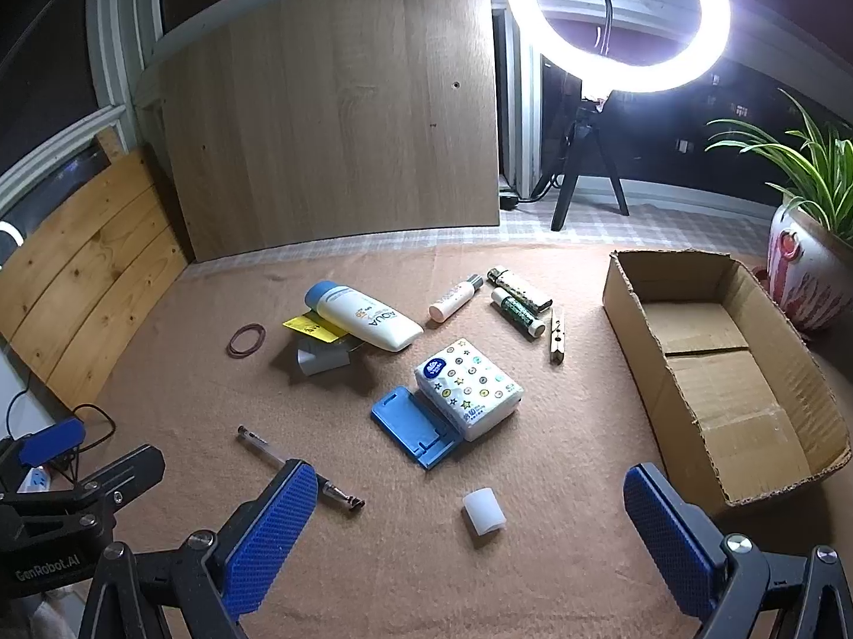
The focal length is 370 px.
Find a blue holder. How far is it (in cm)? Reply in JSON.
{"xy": [411, 433], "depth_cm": 27.6}
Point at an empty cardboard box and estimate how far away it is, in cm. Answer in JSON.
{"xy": [722, 374], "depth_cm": 28.9}
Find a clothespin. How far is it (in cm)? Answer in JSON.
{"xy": [557, 335], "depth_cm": 32.4}
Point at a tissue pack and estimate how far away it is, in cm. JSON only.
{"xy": [469, 389], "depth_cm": 27.1}
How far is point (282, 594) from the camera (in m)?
0.192
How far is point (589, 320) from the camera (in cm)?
35.1
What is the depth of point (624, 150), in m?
0.521
